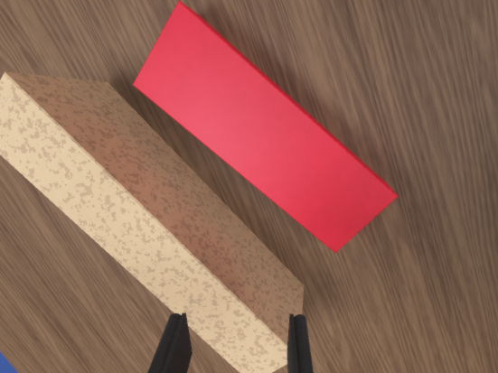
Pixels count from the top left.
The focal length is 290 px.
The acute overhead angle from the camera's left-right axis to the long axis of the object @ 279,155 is 38°.
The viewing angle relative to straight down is 21°.
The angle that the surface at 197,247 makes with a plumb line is 0°.
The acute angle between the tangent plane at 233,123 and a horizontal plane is 0°.
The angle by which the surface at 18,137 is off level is 0°.
